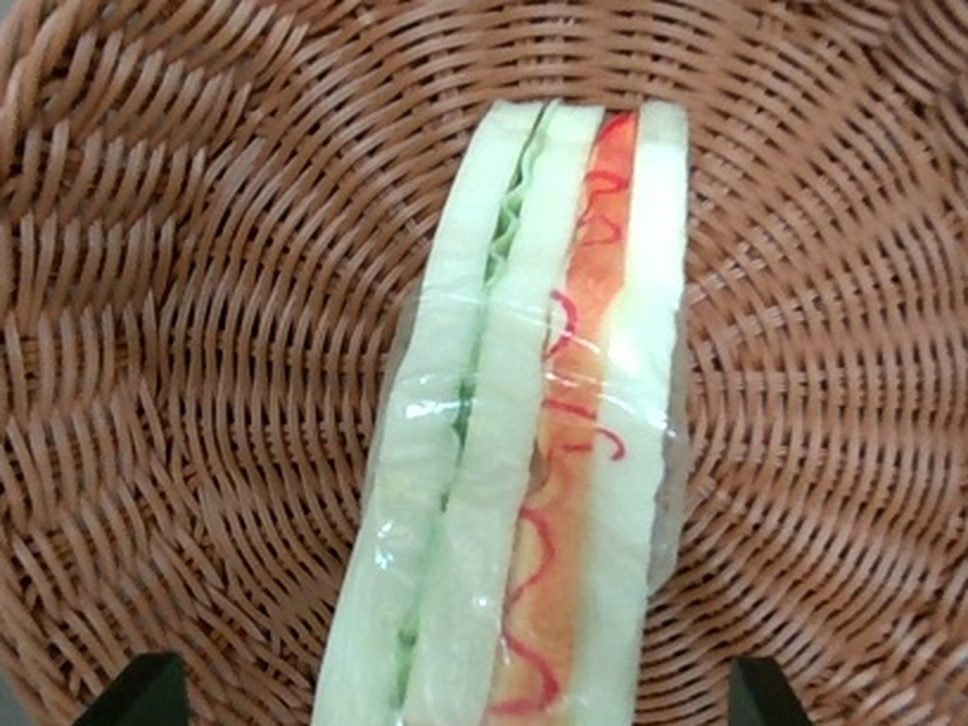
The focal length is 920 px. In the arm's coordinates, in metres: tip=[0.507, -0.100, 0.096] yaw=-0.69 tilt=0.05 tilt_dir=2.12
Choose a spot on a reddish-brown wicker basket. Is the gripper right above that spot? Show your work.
Reddish-brown wicker basket: at (954, 274)
Going straight down, the gripper lands at: (465, 674)
Offset right in the picture: about 0.113 m
Offset up in the picture: about 0.067 m
Picture right, in the arm's axes = (cos(yaw), sin(yaw)) = (cos(-0.69), sin(-0.69)) = (0.771, -0.637)
Picture up, in the arm's axes = (-sin(yaw), cos(yaw)) = (0.637, 0.771)
Move = offset right * picture right + offset up * picture up = 0.113 * (0.771, -0.637) + 0.067 * (0.637, 0.771) = (0.130, -0.020) m
Goal = tip + move = (0.507, -0.100) + (0.130, -0.020) = (0.637, -0.120) m
Length of the move = sqrt(0.130^2 + (-0.020)^2) = 0.132 m
Lined up (within 0.02 m)? 0.132 >= 0.02, so no
